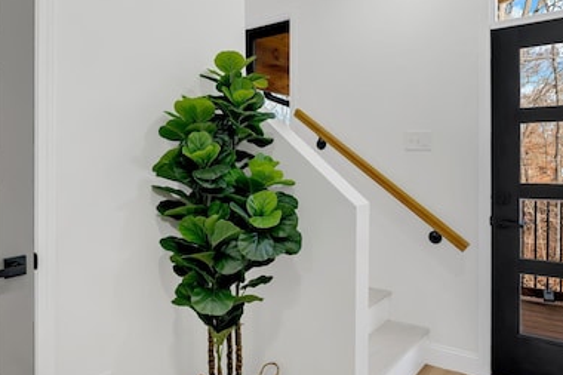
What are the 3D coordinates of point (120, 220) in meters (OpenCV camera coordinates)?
(-0.64, 0.13, 1.79)

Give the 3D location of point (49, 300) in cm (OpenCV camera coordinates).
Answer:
(-80, 39, 157)

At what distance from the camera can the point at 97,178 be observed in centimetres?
170

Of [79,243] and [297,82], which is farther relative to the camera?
[297,82]

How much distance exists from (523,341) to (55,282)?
7.79 feet

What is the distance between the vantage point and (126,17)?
177cm

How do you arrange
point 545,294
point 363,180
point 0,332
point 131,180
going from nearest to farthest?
point 0,332 → point 131,180 → point 545,294 → point 363,180

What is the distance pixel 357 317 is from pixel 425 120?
1.45 meters

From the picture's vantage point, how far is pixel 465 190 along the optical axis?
267cm

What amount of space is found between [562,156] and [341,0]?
176 centimetres

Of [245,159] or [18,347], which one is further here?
[245,159]

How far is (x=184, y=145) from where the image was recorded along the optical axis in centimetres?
172

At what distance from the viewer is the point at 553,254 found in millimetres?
2431

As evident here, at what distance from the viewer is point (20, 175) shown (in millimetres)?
1470

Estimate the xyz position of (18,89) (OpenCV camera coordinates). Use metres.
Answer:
(-0.86, -0.32, 1.44)

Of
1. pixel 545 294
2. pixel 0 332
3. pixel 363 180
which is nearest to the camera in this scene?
pixel 0 332

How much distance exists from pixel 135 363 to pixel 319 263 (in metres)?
0.87

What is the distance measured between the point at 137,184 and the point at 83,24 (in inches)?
25.5

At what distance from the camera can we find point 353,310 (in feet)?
6.25

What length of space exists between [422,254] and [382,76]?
1192 millimetres

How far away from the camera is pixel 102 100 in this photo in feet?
5.58

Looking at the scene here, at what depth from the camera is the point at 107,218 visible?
1.74m

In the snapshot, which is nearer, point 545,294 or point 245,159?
point 245,159
